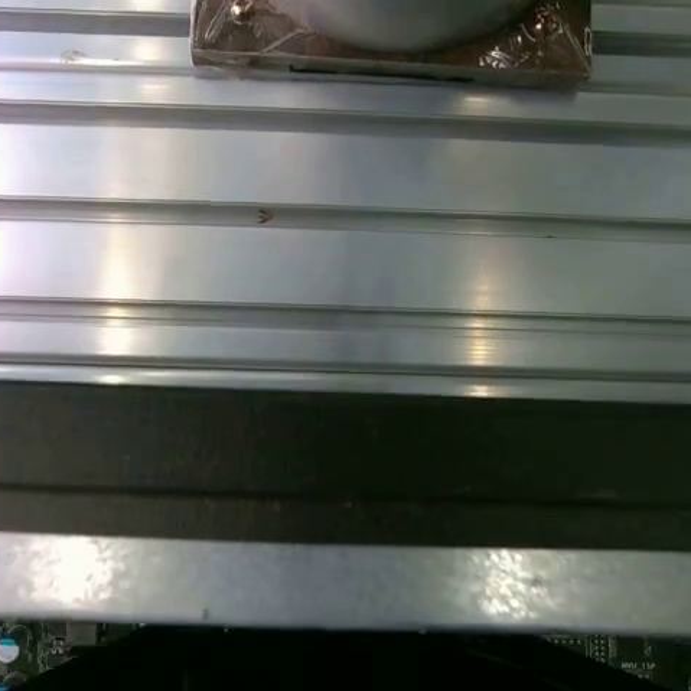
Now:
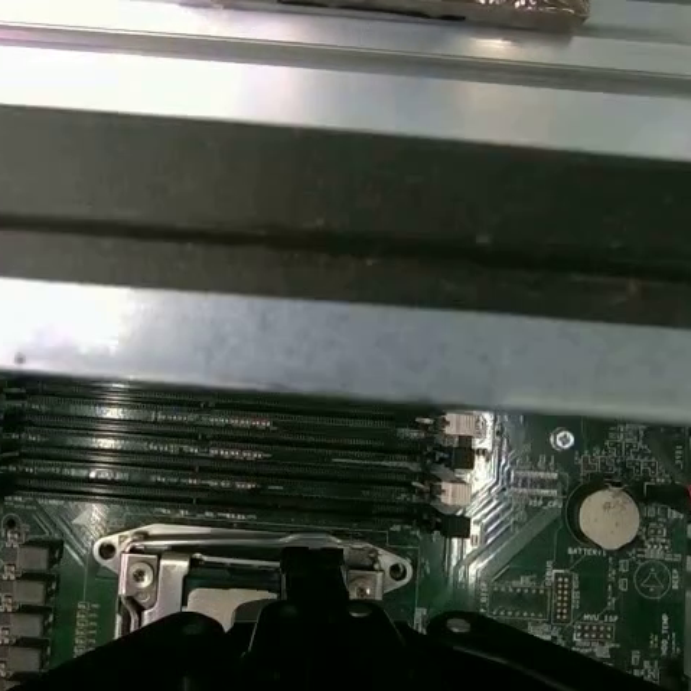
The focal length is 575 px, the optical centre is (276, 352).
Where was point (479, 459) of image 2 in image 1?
hidden
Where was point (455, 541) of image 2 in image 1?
hidden
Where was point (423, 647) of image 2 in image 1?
on the gripper
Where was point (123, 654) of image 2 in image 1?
on the gripper
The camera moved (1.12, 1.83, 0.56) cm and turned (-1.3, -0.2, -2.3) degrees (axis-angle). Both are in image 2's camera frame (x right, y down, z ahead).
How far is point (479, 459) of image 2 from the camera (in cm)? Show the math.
Same point in image 1: hidden, so can't triangulate
Depth ≈ 18.7 cm
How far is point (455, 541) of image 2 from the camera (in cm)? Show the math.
Same point in image 1: hidden, so can't triangulate
Depth ≈ 18.6 cm
